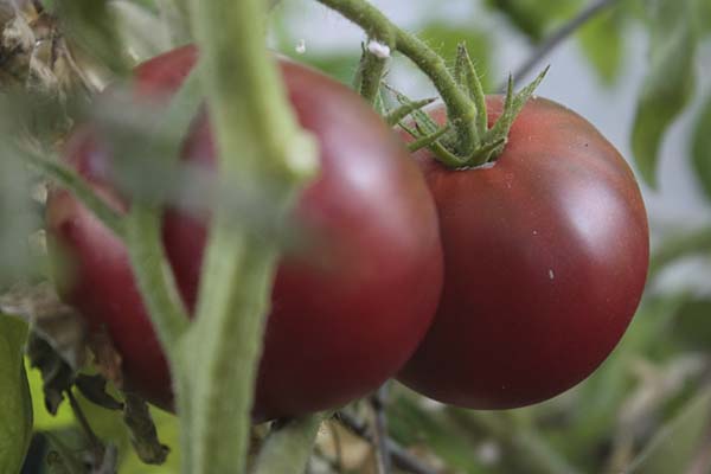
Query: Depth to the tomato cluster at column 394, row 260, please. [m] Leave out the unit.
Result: 0.307
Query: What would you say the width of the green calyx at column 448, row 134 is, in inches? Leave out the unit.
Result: 1.4
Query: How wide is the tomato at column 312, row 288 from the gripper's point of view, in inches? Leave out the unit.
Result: 3.0
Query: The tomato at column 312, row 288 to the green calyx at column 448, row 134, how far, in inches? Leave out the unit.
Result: 3.9
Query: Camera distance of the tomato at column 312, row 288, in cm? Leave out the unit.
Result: 30.5
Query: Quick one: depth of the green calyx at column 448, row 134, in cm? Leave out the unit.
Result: 39.3
